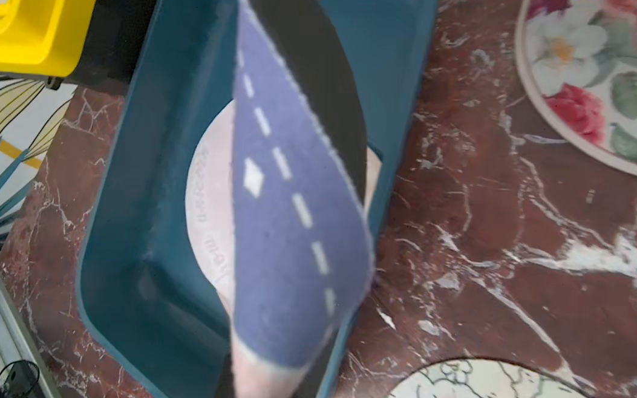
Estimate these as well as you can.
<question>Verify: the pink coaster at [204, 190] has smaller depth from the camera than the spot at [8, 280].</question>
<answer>yes</answer>
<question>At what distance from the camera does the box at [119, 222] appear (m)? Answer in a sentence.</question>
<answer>The box at [119, 222] lies at roughly 0.37 m from the camera.</answer>
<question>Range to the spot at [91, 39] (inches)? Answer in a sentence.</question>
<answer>Measured from the camera, the spot at [91, 39] is 12 in away.</answer>
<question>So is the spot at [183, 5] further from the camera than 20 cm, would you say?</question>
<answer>yes</answer>
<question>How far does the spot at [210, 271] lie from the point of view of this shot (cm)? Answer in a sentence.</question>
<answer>Relative to the camera, the spot at [210, 271] sits at a depth of 36 cm.</answer>
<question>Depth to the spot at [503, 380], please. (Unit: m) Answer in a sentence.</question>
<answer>The distance from the camera to the spot at [503, 380] is 0.28 m.</answer>
